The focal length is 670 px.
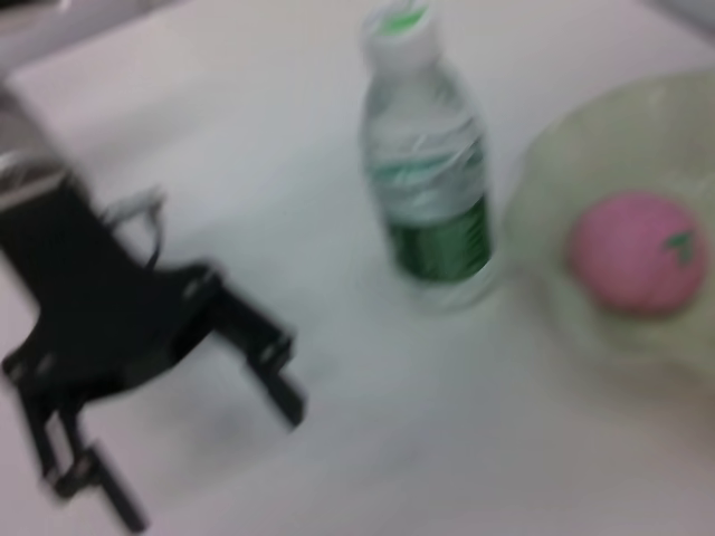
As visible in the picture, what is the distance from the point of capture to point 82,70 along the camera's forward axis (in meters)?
0.63

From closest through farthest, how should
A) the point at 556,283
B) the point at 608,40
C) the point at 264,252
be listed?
the point at 556,283
the point at 264,252
the point at 608,40

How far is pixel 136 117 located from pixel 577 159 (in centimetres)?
36.6

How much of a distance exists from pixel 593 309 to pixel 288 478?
176mm

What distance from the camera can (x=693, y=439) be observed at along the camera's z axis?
0.32 metres

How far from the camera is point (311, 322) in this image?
405 mm

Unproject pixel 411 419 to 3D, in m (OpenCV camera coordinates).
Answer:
(0.024, 0.078, 0.353)

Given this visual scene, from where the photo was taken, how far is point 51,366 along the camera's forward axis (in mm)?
260

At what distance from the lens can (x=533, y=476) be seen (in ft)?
1.06

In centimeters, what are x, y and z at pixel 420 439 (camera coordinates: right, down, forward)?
(2.8, 8.7, 34.6)

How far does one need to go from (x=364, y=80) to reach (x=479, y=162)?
0.26 metres

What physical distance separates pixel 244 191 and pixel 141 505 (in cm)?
22.6

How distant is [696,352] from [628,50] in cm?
26.1

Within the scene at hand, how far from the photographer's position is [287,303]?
418 mm

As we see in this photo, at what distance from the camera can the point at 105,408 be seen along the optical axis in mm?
396

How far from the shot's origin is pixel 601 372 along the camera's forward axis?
349mm

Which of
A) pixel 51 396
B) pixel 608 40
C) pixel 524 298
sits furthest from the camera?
pixel 608 40

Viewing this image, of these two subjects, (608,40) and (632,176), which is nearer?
(632,176)

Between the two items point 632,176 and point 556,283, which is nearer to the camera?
point 556,283

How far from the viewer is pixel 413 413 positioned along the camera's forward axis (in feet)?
1.17

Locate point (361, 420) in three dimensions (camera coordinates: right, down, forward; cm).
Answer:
(-0.2, 8.0, 35.8)

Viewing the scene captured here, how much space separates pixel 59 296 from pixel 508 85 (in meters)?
0.36
